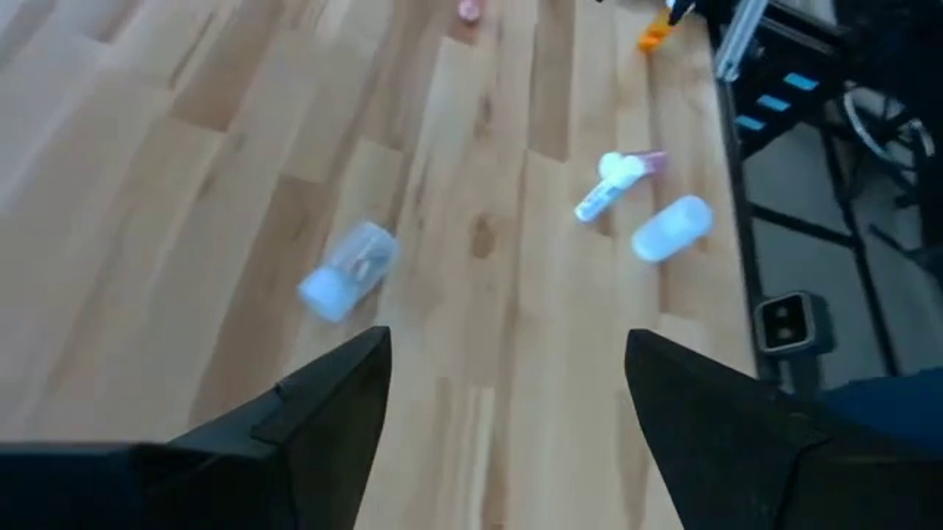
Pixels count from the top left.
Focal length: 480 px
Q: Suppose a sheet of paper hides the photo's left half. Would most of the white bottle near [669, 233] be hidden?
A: No.
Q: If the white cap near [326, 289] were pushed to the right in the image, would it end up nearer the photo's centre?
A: Yes.
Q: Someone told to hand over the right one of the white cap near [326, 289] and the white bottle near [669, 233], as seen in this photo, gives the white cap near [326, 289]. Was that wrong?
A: Yes.
